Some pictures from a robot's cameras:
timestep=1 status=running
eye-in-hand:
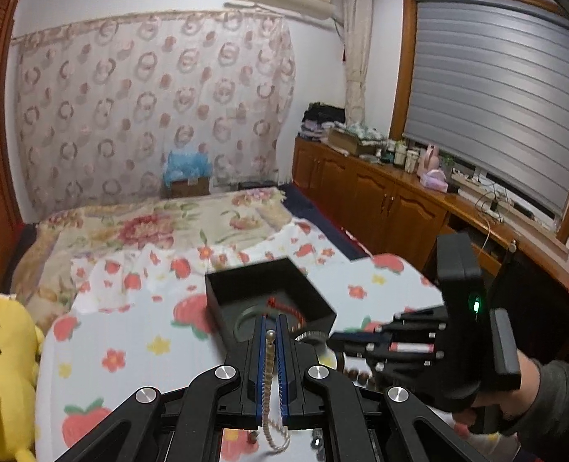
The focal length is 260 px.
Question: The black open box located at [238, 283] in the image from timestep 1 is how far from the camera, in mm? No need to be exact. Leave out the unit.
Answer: 353

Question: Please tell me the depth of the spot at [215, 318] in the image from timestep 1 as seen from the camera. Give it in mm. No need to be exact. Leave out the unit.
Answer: 309

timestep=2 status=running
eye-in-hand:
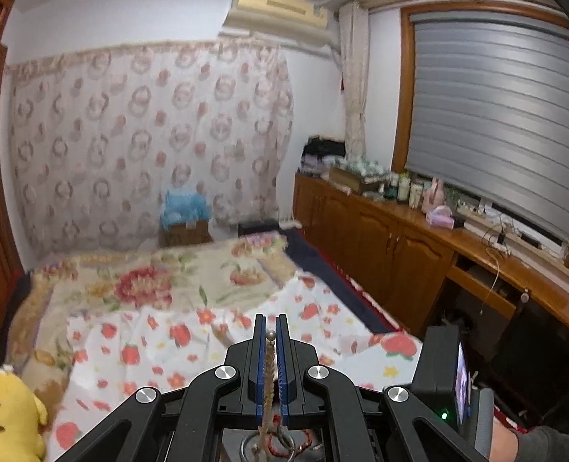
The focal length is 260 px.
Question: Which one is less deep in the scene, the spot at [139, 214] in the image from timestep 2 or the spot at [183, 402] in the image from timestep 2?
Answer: spot at [183, 402] in the image from timestep 2

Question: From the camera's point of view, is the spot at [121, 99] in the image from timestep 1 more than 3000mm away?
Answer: no

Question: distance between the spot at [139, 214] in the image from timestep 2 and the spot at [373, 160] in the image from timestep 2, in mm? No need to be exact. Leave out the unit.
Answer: 1927

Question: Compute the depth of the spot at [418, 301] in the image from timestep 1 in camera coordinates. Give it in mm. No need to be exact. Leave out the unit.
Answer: 409

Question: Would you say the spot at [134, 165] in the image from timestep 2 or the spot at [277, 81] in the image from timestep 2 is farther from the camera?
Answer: spot at [277, 81] in the image from timestep 2

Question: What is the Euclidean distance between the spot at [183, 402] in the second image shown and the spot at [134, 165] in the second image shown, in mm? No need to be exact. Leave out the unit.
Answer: 1943

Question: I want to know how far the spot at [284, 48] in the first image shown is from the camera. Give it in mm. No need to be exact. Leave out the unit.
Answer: 1784

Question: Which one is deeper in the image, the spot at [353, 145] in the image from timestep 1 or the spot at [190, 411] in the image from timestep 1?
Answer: spot at [353, 145] in the image from timestep 1

